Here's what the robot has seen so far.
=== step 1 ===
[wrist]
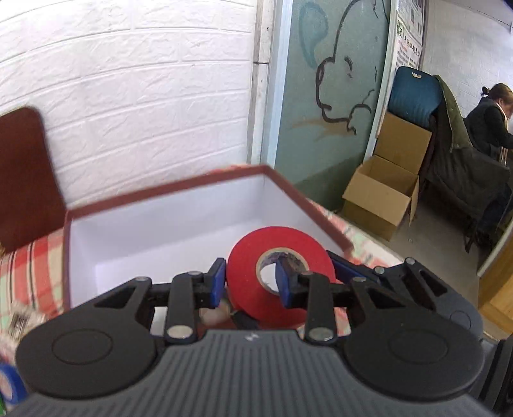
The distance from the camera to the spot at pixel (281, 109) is 23.9in.
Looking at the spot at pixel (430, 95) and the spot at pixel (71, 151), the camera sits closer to the spot at pixel (71, 151).
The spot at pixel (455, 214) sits 53.2in from the camera.
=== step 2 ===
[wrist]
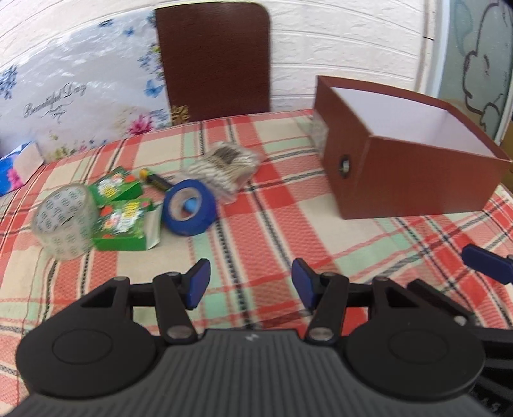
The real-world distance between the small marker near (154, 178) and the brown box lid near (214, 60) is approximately 10.1in.
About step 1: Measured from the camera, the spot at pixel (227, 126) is 22.3in away.
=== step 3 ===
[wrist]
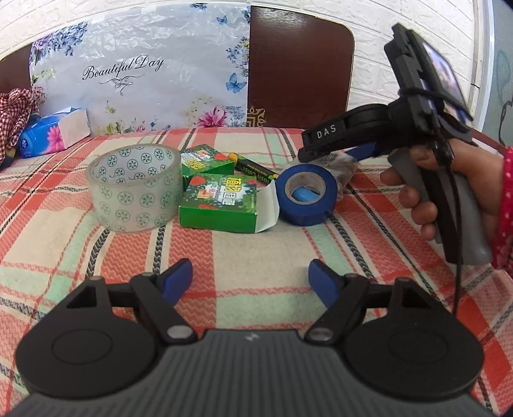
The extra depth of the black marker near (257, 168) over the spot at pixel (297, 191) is 1.7in.
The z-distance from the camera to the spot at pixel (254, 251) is 6.7in.
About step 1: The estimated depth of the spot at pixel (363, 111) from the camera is 40.4in.
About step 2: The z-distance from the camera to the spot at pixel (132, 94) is 14.7in.
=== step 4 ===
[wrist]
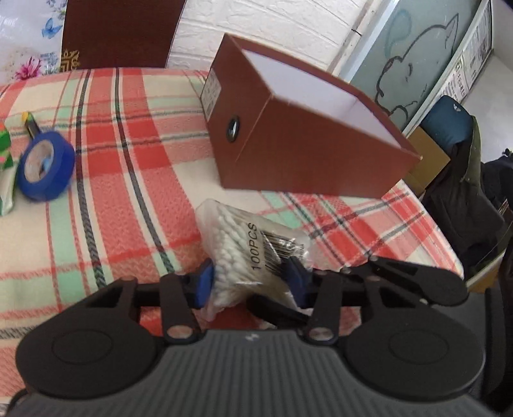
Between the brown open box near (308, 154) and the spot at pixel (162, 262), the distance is 6.1in.
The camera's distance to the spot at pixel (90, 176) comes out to 6.8in.
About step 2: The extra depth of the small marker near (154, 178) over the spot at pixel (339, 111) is 2.1in.
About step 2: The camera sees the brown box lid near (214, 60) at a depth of 14.9in.
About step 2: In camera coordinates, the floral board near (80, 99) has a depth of 13.4in.
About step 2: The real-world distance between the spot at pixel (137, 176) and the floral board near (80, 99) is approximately 9.3in.
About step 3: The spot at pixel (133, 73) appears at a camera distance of 13.7in.
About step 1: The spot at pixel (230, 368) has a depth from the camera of 1.9in.
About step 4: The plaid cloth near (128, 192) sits 7.1in from the camera.
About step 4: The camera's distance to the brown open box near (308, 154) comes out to 8.4in.
